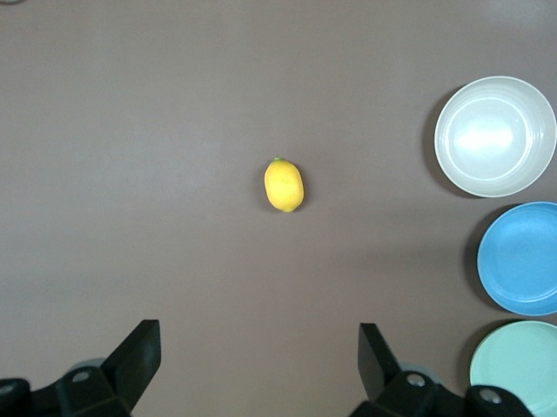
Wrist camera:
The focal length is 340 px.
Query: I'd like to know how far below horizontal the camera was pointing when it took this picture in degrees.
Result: 85°
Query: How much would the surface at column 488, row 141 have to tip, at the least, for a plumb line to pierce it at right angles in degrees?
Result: 1°
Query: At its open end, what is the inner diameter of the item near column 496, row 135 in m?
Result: 0.18 m
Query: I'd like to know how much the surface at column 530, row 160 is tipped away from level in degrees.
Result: 21°
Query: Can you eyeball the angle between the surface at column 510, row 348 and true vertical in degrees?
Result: 89°
